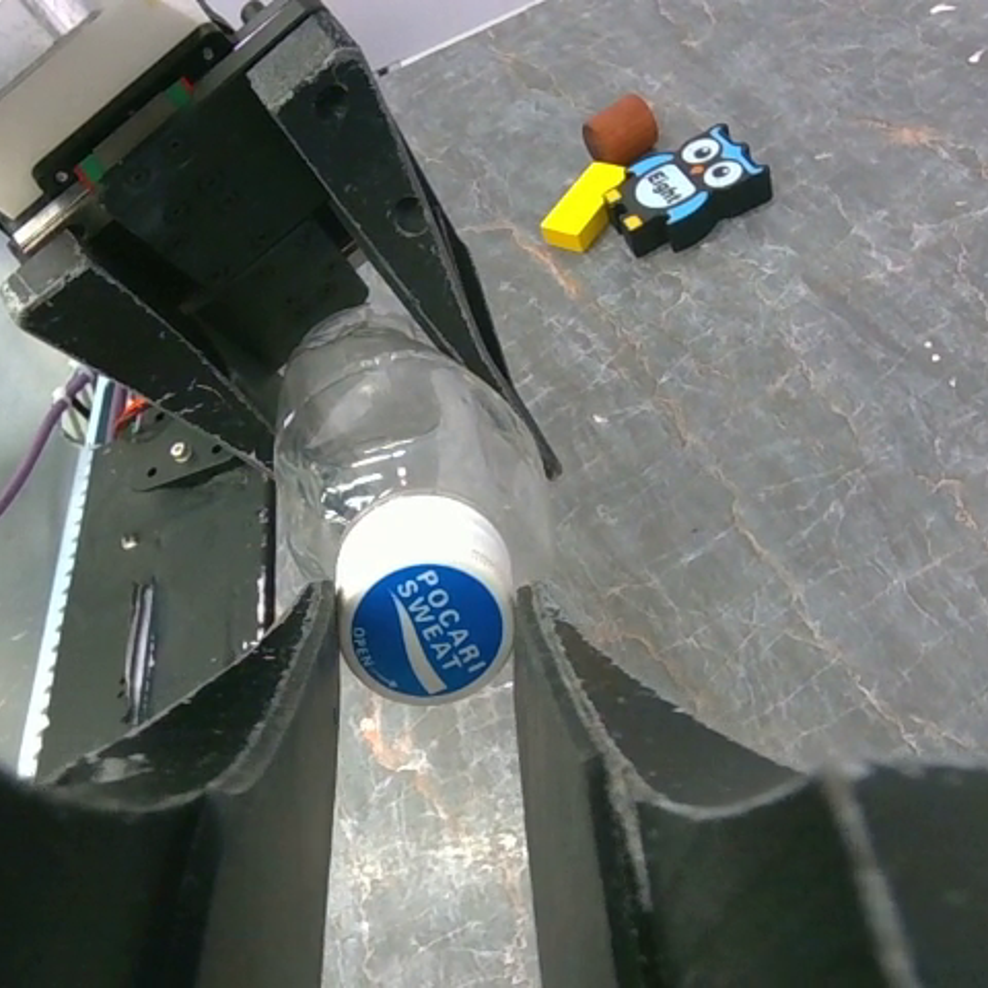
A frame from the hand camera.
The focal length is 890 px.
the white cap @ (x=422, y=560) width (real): 2.7 centimetres
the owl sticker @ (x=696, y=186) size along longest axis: 7.0 centimetres
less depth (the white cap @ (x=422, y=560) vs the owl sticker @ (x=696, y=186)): the white cap
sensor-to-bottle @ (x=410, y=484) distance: 16.2 centimetres
